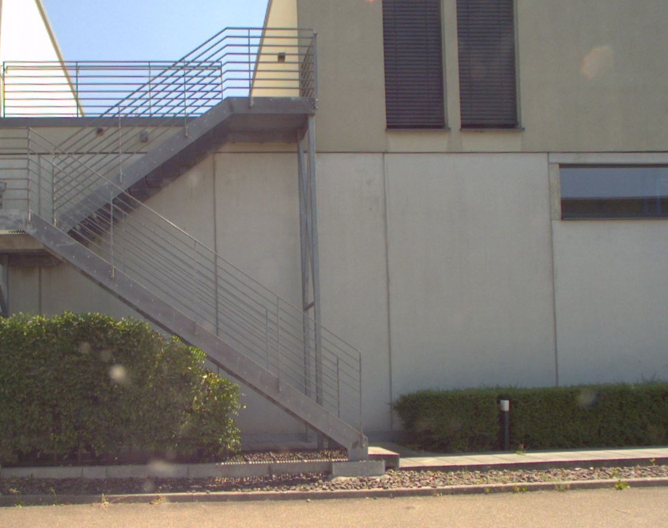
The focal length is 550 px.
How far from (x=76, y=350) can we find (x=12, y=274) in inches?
121

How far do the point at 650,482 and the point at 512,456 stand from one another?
1.44 metres

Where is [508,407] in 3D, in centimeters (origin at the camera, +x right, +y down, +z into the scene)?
(248, 214, 878)

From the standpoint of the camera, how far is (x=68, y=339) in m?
6.12

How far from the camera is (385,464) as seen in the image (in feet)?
23.4

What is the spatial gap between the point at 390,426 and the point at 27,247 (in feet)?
20.9

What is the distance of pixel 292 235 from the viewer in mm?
9543

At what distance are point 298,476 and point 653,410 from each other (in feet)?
18.8

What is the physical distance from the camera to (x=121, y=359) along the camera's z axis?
6.28 meters

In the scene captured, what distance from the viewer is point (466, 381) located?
390 inches

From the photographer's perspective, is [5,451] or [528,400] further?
[528,400]

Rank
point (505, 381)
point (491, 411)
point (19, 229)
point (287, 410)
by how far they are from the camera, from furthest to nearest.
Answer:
point (505, 381)
point (491, 411)
point (287, 410)
point (19, 229)

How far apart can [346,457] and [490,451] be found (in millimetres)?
2409

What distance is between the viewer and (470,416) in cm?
852

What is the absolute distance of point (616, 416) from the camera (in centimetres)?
904

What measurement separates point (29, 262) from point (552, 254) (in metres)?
8.81

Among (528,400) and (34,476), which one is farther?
(528,400)

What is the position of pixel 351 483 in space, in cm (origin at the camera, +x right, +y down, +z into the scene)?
(18, 254, 641)

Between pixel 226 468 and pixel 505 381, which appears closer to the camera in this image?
pixel 226 468

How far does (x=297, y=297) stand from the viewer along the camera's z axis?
9.38 metres

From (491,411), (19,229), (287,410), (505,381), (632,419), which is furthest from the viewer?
(505,381)

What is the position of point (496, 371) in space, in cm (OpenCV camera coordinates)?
(262, 184, 1007)

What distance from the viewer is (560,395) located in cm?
888
